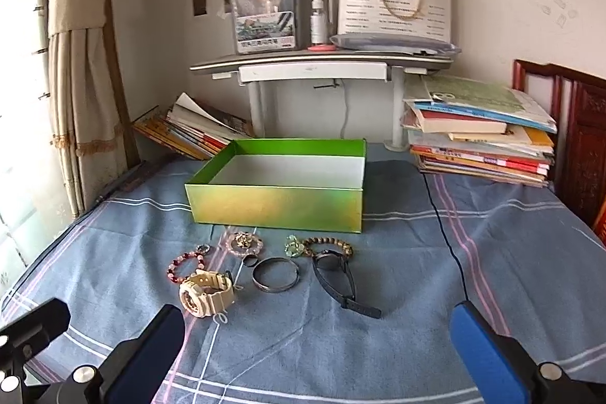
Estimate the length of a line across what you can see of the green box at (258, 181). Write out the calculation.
True span ≈ 29.9 cm
Edge pixels: (190, 179), (362, 186)
Apparent span = sqrt((362 - 190)^2 + (186 - 179)^2) = 172 px
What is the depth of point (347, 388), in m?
0.262
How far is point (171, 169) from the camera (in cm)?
70.1
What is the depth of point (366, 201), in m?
0.541
